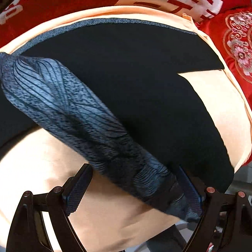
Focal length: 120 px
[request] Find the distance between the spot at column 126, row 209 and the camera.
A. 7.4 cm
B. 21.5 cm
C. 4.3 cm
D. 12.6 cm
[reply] D
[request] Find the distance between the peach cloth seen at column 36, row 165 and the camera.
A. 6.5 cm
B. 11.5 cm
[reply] B
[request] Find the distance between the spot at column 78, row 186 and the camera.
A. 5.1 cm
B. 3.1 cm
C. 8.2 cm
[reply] C
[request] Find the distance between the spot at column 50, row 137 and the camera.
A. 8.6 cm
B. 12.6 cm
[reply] B
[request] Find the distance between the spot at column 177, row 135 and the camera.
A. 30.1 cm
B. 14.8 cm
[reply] B
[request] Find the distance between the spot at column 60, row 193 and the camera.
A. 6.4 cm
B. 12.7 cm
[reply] A
